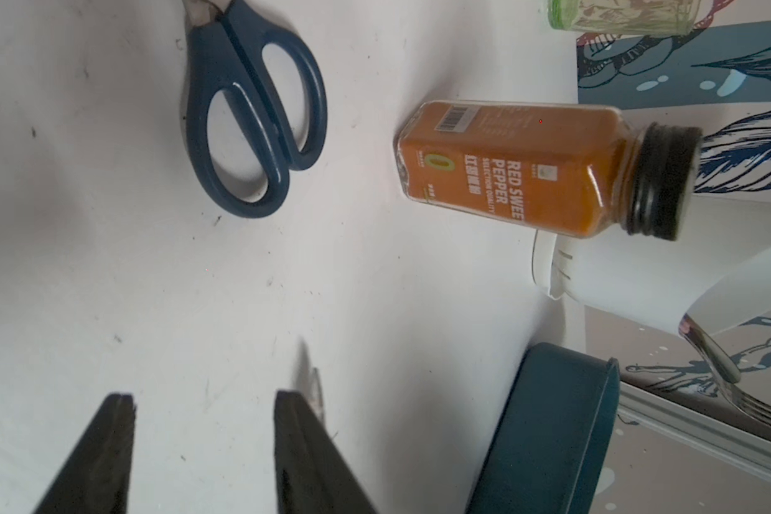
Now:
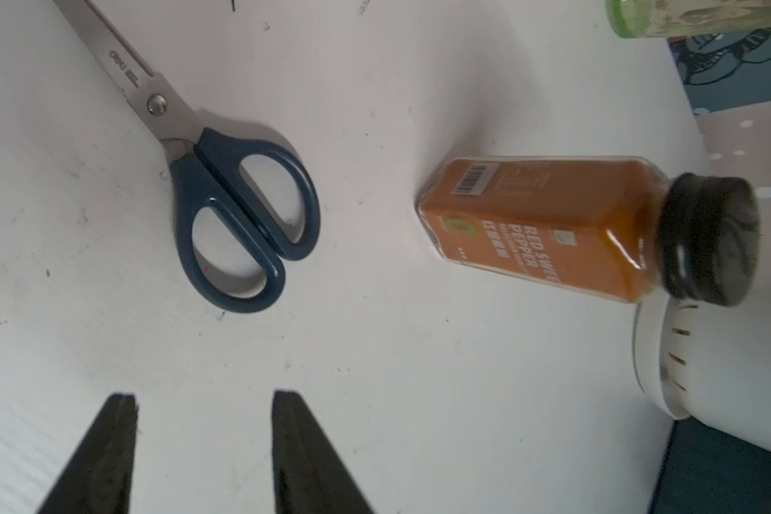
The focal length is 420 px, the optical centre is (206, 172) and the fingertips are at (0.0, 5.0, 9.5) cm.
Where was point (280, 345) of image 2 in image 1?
[266, 260]
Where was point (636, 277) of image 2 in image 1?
[597, 215]
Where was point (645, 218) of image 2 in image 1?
[619, 160]
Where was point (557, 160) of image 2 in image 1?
[536, 106]
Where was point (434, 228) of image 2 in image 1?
[409, 164]
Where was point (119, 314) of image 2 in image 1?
[112, 200]
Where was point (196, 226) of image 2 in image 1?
[211, 110]
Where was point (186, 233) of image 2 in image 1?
[200, 116]
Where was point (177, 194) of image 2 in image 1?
[192, 69]
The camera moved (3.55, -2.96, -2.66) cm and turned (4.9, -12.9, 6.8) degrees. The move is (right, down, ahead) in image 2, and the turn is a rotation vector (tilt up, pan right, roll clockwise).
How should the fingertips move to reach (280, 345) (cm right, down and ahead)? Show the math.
In image 1: (266, 260)
Lens distortion: small
Corrected for the turn = (266, 260) rotated by (-4.9, 12.9, -6.8) degrees = (383, 291)
Disparity in x = 383 - 280 = 103 px
Pixels from centre = 383 - 206 = 177 px
Depth = (focal length * move right - pixels from centre * move ahead) / disparity = (420 * 3.55 - 177 * (-2.66)) / 103 = (1491 - (-470.82)) / 103 = 1961.82 / 103 = 19.0 cm
Right of the camera ≈ 3.3 cm
Down from the camera ≈ 7.3 cm
From the fingertips = (right, down, depth) - fingertips = (3.3, 7.3, 19.0) - (0.0, 5.0, 9.5) = (3.3, 2.3, 9.5) cm
Between the fingers? no
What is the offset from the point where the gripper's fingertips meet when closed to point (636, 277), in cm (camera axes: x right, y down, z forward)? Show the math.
In image 1: (597, 215)
Lens distortion: small
Corrected for the turn = (597, 215) rotated by (-4.9, 12.9, -6.8) degrees = (837, 202)
Disparity in x = 837 - 636 = 201 px
Pixels from centre = 837 - 206 = 631 px
Depth = (focal length * move right - pixels from centre * move ahead) / disparity = (420 * 3.55 - 631 * (-2.66)) / 201 = (1491 - (-1678.46)) / 201 = 3169.46 / 201 = 15.8 cm
Right of the camera ≈ 16.3 cm
Down from the camera ≈ 3.7 cm
From the fingertips = (right, down, depth) - fingertips = (16.3, 3.7, 15.8) - (0.0, 5.0, 9.5) = (16.3, -1.3, 6.3) cm
Between the fingers? no
